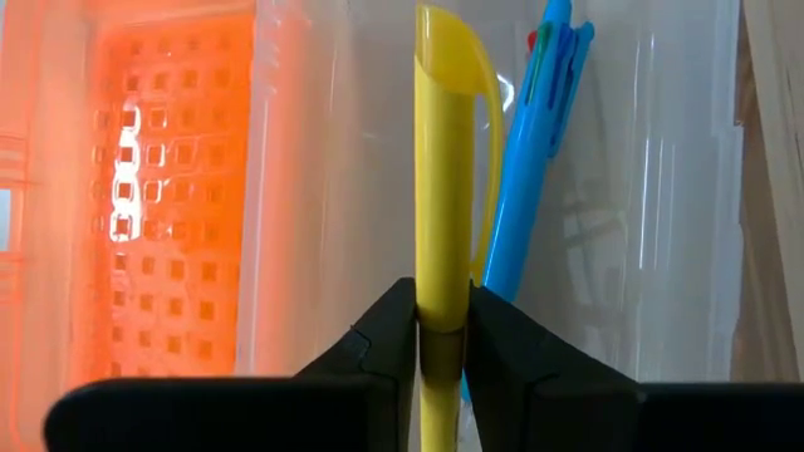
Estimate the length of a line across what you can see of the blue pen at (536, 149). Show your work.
True size ~ 1.7 cm
Edge pixels: (507, 141), (554, 155)
Size in pixels = sqrt((554 - 507)**2 + (155 - 141)**2) = 49 px
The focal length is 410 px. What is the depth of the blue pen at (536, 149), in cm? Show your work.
Depth = focal length * true size / size in pixels = 410 * 1.7 / 49 = 14.2 cm
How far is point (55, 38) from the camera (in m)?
0.19
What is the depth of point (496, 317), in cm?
8.1
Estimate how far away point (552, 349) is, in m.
0.07
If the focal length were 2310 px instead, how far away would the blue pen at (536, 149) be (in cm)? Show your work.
Depth = focal length * true size / size in pixels = 2310 * 1.7 / 49 = 80.1 cm
